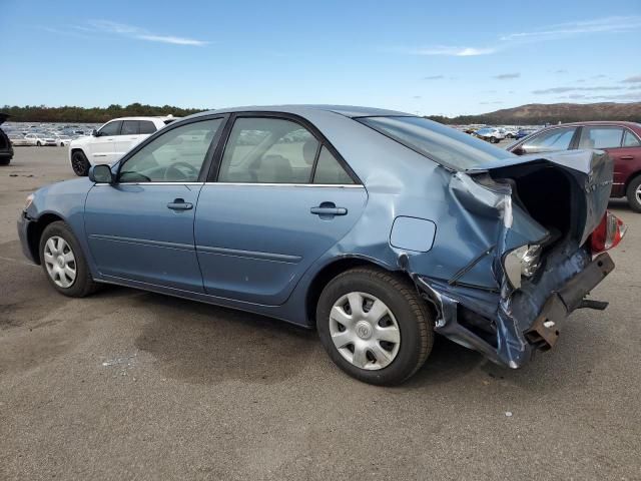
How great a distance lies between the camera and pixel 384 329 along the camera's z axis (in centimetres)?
299

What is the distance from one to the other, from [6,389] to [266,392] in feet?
4.92

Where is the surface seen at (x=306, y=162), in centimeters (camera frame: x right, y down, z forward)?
(-8, -47, 332)

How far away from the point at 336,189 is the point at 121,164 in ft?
6.62

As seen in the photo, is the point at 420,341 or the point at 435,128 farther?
the point at 435,128

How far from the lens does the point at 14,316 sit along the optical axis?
4.33 metres

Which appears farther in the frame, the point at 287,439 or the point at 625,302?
the point at 625,302

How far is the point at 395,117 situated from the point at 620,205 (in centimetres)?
803

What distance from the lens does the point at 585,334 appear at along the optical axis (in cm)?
385

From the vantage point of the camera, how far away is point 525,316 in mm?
2762

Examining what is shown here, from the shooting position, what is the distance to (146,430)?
272cm

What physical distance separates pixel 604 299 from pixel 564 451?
98.8 inches

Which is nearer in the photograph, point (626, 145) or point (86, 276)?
point (86, 276)

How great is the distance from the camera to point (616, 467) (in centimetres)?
238

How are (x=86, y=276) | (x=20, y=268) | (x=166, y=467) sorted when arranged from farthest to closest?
(x=20, y=268) → (x=86, y=276) → (x=166, y=467)

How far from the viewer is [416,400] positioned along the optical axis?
298 centimetres

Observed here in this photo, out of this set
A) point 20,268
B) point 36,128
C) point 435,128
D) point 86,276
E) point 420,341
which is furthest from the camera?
point 36,128

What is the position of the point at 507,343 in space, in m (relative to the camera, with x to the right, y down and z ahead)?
(0.91, 0.50, 2.67)

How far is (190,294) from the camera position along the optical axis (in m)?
3.89

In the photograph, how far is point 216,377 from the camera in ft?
10.7

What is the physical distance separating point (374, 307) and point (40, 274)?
4.03 m

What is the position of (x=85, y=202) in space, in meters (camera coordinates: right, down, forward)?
(-1.87, -0.30, 4.36)

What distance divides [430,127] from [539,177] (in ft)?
2.98
